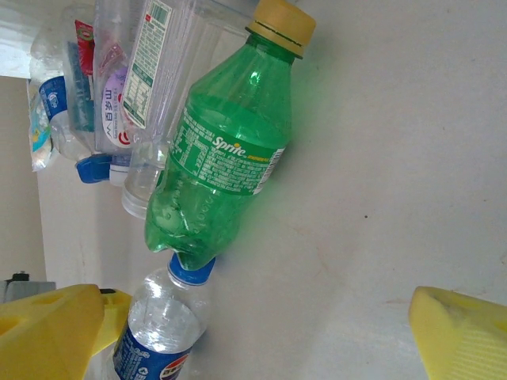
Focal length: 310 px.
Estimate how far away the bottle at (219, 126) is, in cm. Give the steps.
Actual span ≈ 5.5 cm
Opposite edges: (184, 107), (278, 158)
Apparent span = √((278 - 184)² + (158 - 107)²) = 107 px
Distance = focal length × actual span / apparent span = 310 × 5.5 / 107 = 15.9 cm
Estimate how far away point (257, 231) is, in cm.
21.3
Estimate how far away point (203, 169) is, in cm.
15.8
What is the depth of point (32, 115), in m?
0.51
